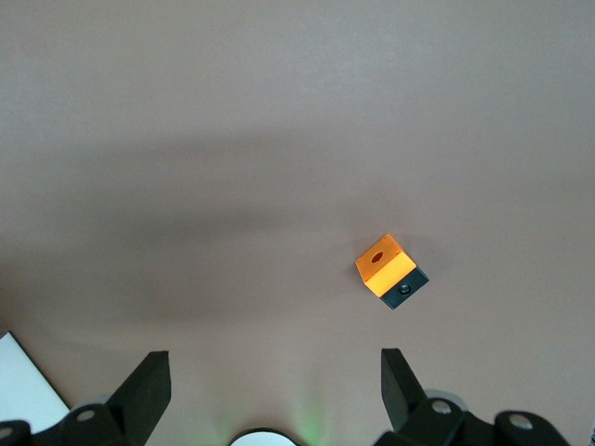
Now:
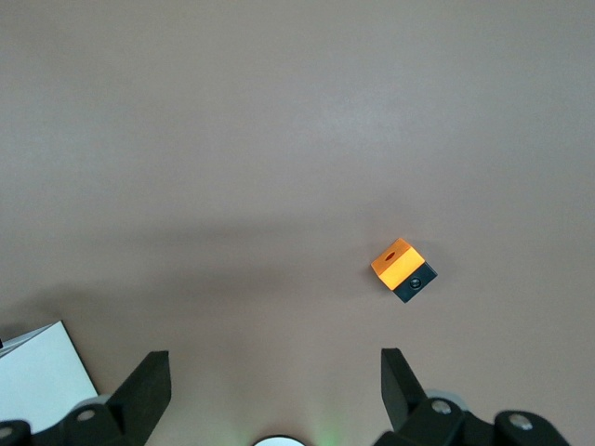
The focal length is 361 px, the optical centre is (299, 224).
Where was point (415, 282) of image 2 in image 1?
[404, 288]
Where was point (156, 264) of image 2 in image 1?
[112, 268]
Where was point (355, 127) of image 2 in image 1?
[338, 106]
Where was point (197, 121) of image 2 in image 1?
[143, 100]
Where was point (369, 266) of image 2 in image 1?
[353, 264]
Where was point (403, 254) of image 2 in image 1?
[392, 259]
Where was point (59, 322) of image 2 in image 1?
[7, 334]
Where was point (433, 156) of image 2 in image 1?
[430, 140]
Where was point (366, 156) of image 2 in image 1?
[351, 141]
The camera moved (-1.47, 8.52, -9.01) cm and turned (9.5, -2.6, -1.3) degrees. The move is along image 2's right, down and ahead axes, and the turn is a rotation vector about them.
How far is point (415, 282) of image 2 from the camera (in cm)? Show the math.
Same point in image 1: (404, 288)
Lens distortion: small
With the camera's turn undone = (404, 288) rotated by (-9.5, 2.6, 1.3) degrees = (425, 356)
Shift in y = 356 - 282 = 74 px
Pixels from centre = 356 - 224 = 132 px
Depth = (focal length * move down - pixels from centre * move ahead) / shift = (361 * 8.52 - 132 * (-9.01)) / 74 = (3075.72 - (-1189.32)) / 74 = 4265.04 / 74 = 57.6 cm
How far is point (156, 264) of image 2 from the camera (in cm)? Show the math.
Same point in image 1: (112, 268)
Lens distortion: small
With the camera's turn undone = (112, 268) rotated by (-9.5, 2.6, 1.3) degrees = (125, 325)
Shift in y = 325 - 264 = 61 px
Pixels from centre = 325 - 224 = 101 px
Depth = (focal length * move down - pixels from centre * move ahead) / shift = (361 * 8.52 - 101 * (-9.01)) / 61 = (3075.72 - (-910.01)) / 61 = 3985.73 / 61 = 65.3 cm
